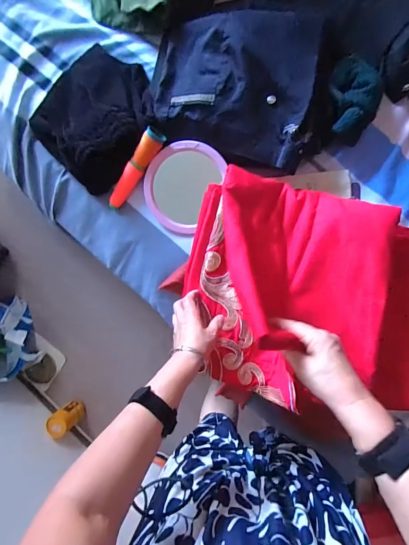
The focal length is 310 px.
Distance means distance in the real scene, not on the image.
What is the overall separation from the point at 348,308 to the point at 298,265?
0.351ft

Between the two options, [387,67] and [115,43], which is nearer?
[387,67]

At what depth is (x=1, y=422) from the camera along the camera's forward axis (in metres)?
1.186

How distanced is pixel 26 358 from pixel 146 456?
1005 mm

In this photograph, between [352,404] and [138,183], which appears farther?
[138,183]

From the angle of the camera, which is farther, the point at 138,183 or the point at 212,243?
the point at 138,183

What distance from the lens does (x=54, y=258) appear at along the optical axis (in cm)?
140.7

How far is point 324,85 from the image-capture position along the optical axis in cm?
55.7

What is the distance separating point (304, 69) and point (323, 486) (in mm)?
730

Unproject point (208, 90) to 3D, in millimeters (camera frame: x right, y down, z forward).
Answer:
(7, -337, 575)

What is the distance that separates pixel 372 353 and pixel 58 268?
132.6 centimetres

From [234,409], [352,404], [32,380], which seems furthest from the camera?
[32,380]

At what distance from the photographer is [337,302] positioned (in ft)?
1.704

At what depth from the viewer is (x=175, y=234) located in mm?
678

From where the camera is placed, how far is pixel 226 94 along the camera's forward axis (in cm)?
56.4

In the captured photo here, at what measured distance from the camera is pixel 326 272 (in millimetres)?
526

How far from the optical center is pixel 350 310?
51.0 centimetres

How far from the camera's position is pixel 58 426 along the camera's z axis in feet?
3.766

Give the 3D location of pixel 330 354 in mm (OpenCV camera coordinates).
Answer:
(151, 99, 372)

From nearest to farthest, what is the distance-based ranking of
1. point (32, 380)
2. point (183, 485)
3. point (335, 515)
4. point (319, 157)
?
point (335, 515)
point (183, 485)
point (319, 157)
point (32, 380)

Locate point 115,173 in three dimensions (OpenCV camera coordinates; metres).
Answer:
(-0.181, -0.201, 0.629)

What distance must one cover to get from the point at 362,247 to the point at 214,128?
34.3 cm

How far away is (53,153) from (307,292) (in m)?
0.600
